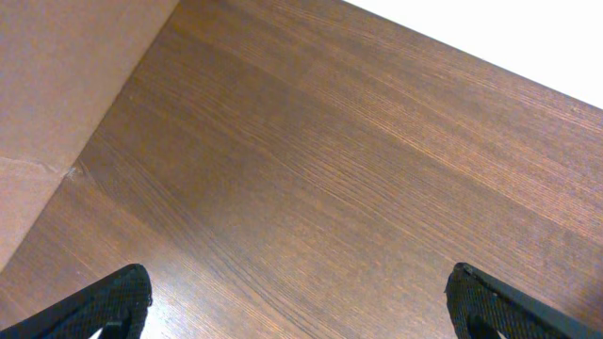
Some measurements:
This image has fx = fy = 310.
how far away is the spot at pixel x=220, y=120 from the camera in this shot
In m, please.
~0.45 m

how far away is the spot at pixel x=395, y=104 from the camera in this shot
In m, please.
~0.41 m

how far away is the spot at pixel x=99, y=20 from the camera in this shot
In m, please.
~0.41 m

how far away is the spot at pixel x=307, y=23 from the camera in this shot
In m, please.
~0.45 m

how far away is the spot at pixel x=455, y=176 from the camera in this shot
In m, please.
~0.38 m

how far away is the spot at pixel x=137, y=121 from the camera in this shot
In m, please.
~0.47 m

